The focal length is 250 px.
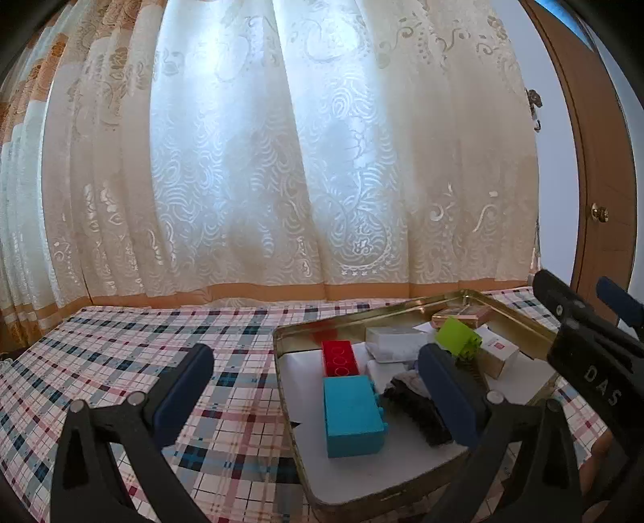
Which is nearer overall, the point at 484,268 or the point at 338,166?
the point at 338,166

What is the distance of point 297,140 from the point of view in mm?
329

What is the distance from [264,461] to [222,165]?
1.397 feet

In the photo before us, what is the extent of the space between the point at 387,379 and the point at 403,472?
87 mm

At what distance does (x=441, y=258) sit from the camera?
390 mm

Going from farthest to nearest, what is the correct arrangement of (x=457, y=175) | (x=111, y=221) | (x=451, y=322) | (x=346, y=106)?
(x=111, y=221), (x=457, y=175), (x=346, y=106), (x=451, y=322)

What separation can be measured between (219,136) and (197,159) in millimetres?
56

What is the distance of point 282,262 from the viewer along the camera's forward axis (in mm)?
402

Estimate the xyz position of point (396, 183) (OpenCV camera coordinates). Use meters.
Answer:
(0.124, -0.139, 0.342)

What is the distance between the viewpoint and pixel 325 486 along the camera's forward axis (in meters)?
0.12

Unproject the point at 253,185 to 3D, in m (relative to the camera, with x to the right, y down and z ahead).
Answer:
(-0.096, -0.141, 0.360)

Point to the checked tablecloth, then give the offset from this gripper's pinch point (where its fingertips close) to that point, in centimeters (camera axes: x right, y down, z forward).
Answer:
(121, 354), offset (-29.5, 8.7, 14.4)

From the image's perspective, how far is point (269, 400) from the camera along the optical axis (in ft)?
0.72

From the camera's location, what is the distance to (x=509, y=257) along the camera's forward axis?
14.86 inches

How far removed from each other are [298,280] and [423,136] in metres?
0.32

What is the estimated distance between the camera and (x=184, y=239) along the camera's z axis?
38.9 centimetres

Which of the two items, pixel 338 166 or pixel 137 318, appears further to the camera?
pixel 137 318

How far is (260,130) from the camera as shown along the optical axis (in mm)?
317
